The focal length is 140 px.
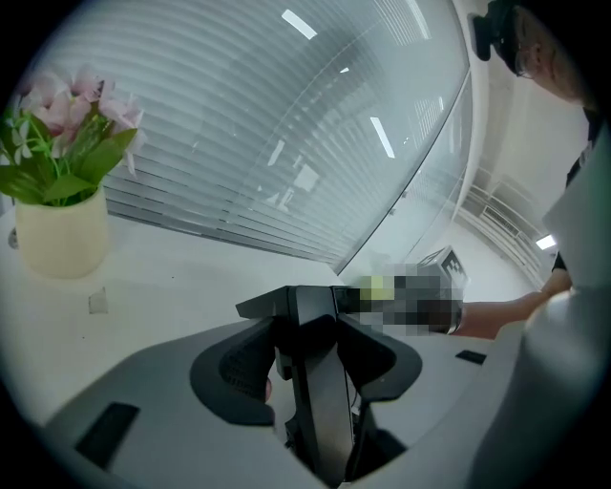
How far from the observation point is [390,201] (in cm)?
54.9

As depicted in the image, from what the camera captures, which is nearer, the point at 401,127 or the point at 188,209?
the point at 188,209

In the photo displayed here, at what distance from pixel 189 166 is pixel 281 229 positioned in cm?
25.2

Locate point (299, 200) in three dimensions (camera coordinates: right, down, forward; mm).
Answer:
(-17, -114, 352)

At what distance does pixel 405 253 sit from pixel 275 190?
1.379 m

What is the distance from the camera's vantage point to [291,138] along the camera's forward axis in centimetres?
24.9

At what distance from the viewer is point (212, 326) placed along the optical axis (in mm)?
146

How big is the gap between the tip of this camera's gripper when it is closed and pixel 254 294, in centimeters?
15.8

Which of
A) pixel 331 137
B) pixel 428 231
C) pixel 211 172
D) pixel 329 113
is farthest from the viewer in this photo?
pixel 428 231

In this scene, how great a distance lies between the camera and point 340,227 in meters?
0.499

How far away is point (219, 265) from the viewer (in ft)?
0.743

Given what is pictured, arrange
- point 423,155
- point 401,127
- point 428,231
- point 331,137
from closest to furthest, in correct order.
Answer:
1. point 331,137
2. point 401,127
3. point 423,155
4. point 428,231

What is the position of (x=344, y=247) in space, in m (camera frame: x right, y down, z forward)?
(0.159, 0.010, 0.592)

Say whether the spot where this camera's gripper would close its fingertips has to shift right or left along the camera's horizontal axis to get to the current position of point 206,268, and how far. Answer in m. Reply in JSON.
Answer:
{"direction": "left", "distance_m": 0.167}

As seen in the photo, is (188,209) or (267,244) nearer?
(188,209)

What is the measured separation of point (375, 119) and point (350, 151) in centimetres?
12.3

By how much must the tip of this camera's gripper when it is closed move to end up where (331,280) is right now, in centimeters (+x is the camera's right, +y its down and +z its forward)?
(7.5, 6.0, 34.7)

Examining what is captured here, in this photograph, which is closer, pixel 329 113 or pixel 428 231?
pixel 329 113

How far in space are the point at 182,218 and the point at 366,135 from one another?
0.480m

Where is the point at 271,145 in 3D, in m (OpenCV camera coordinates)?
(-0.066, -0.193, 0.242)

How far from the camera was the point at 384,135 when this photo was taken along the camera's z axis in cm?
33.9

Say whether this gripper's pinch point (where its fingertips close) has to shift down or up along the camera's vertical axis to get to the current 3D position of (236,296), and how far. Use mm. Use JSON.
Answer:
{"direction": "down", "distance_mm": 26}

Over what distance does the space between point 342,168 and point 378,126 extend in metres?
0.173

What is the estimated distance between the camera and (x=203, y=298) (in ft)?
0.542

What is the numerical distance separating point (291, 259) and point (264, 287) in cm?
15.9

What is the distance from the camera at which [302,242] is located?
1.480 feet

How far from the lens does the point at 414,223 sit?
34.59 inches
